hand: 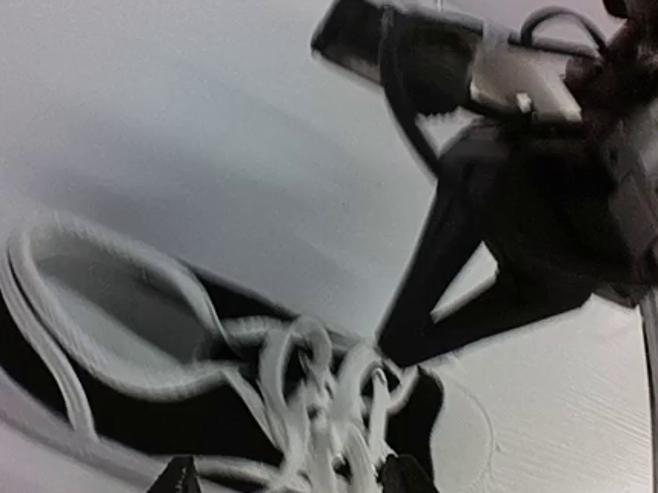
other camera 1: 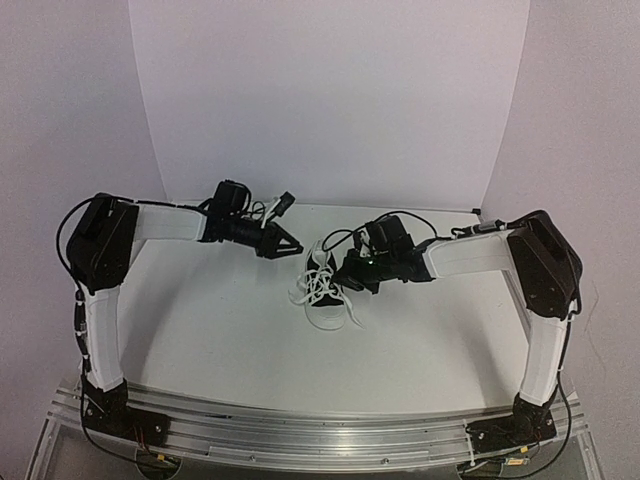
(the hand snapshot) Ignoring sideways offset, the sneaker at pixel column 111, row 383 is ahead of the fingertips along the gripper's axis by 6 cm.
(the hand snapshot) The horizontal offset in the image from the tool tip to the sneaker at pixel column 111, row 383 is 6 cm to the left.
